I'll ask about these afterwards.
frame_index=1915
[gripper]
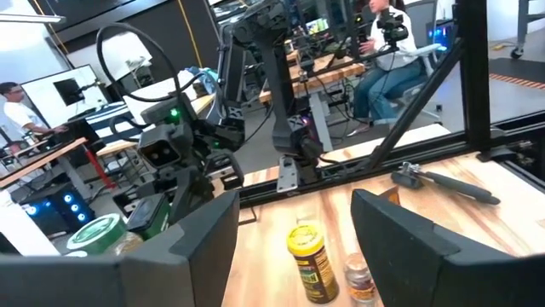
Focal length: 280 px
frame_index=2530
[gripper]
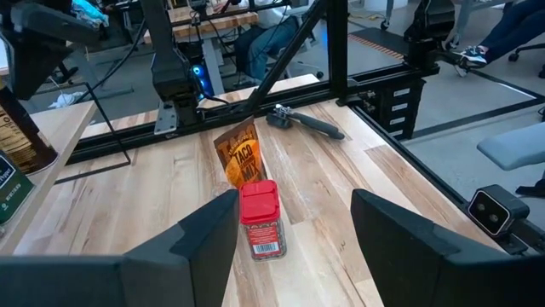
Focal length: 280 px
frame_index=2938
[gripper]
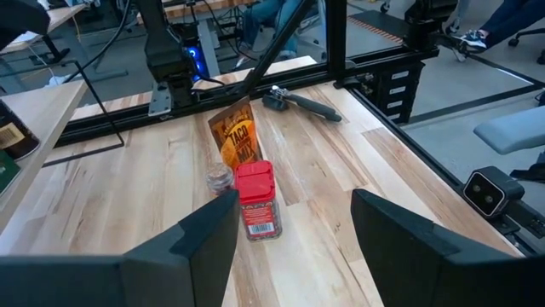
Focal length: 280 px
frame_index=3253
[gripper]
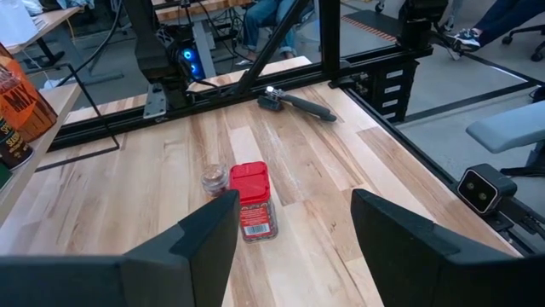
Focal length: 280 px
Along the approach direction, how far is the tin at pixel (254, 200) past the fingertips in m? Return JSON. {"estimate_m": 0.18}
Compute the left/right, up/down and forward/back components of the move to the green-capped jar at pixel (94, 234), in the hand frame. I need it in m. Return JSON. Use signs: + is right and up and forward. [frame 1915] {"right_m": -0.16, "up_m": -0.08, "forward_m": 0.09}
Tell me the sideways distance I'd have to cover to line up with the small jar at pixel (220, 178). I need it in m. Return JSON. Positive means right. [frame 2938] {"right_m": -0.09}
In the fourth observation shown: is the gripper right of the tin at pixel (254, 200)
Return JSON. {"estimate": true}
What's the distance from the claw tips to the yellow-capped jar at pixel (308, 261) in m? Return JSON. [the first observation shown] {"estimate_m": 0.27}
